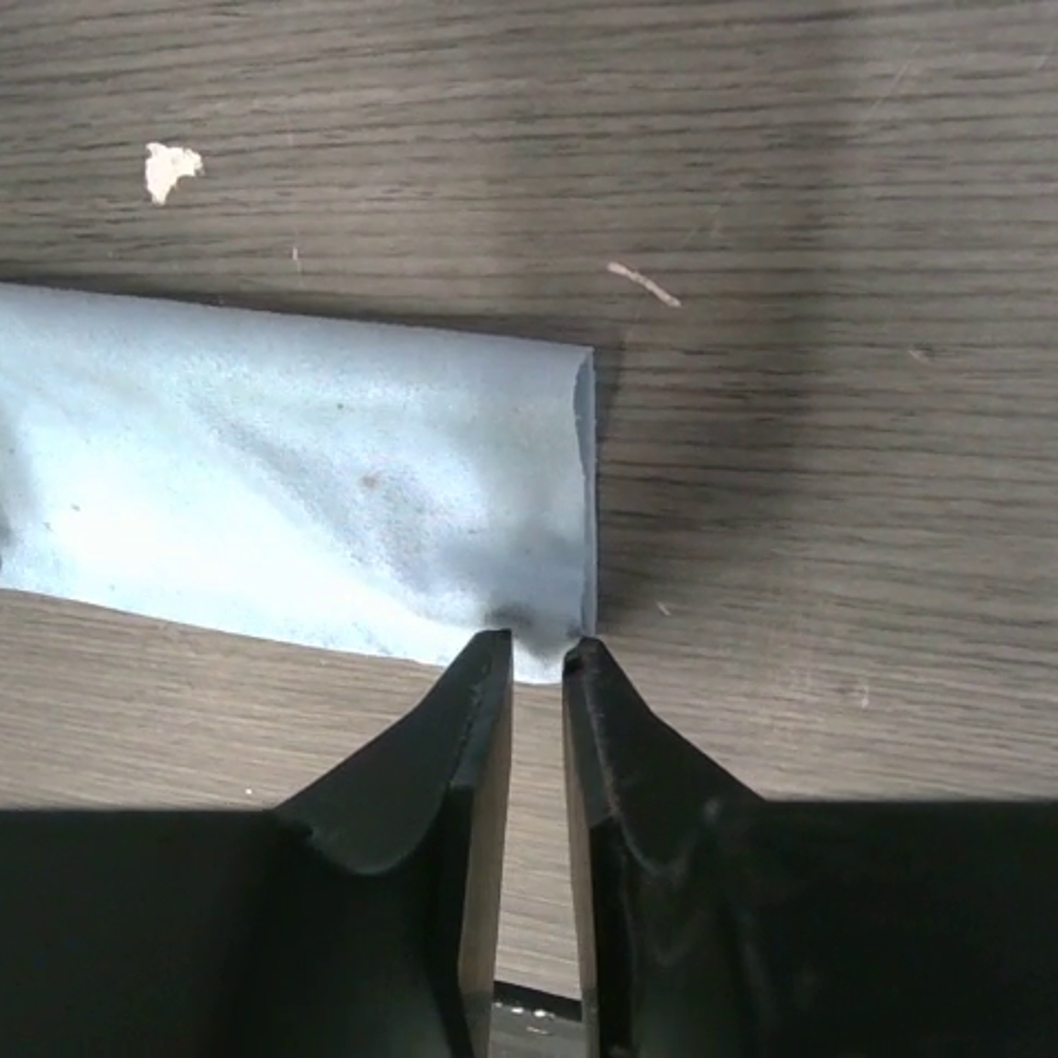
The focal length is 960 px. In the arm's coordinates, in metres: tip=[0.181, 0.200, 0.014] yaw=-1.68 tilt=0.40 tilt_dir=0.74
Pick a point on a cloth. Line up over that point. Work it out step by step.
Cloth: at (223, 472)
Spot straight below the gripper: (538, 641)
Error right in the picture: about -0.051 m
Error up in the picture: about 0.024 m
Picture right, in the arm's axes = (cos(yaw), sin(yaw)) = (cos(-1.68), sin(-1.68)) = (-0.109, -0.994)
Picture up, in the arm's axes = (-sin(yaw), cos(yaw)) = (0.994, -0.109)
Move = error right * picture right + error up * picture up = -0.051 * (-0.109, -0.994) + 0.024 * (0.994, -0.109) = (0.029, 0.048) m
Goal = tip + move = (0.181, 0.200) + (0.029, 0.048) = (0.210, 0.248) m
Length of the move = sqrt(0.029^2 + 0.048^2) = 0.056 m
Already lined up (within 0.02 m)? 0.056 >= 0.02, so no
